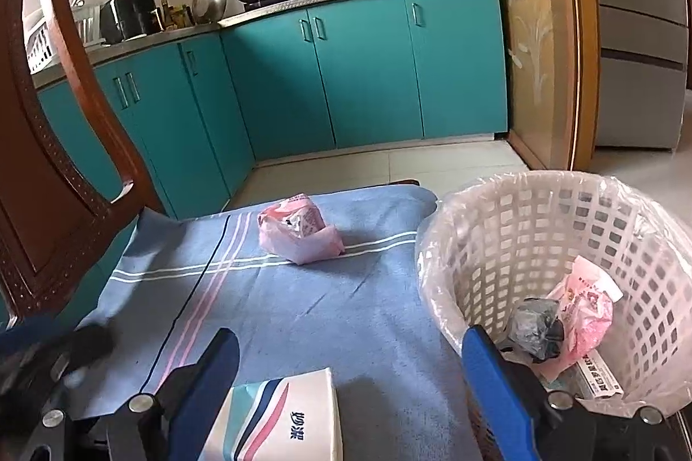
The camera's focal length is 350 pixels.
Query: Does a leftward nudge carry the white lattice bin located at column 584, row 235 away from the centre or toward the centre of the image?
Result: Toward the centre
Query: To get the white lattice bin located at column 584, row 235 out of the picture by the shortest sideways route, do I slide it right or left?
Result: Right
